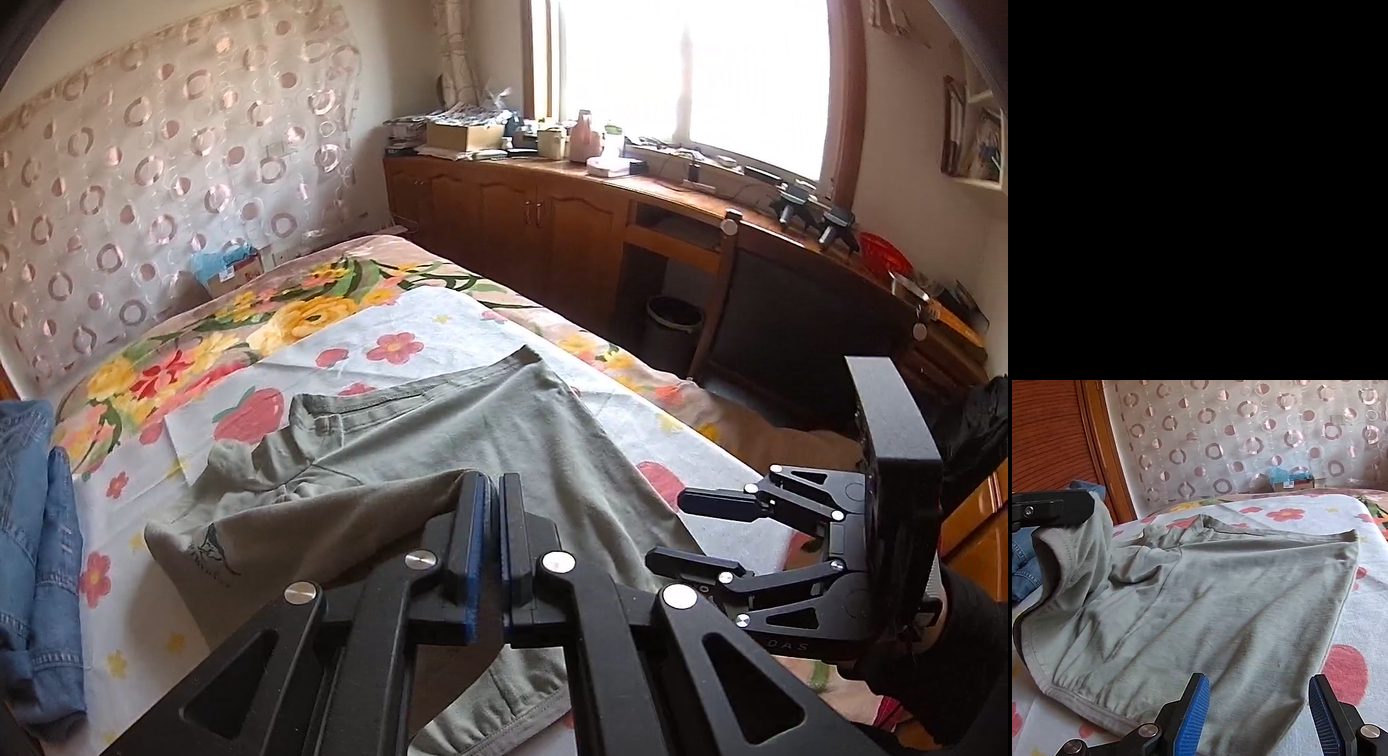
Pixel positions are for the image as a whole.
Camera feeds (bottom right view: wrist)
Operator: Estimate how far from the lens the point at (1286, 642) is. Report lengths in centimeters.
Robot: about 17.3cm
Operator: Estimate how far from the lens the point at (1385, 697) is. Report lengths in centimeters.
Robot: about 11.2cm
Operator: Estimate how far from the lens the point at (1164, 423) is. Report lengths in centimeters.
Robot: about 208.6cm
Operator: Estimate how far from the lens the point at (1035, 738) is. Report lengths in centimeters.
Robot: about 15.4cm
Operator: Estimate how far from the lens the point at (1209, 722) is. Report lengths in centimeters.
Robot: about 13.6cm
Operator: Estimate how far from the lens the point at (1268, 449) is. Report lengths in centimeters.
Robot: about 195.2cm
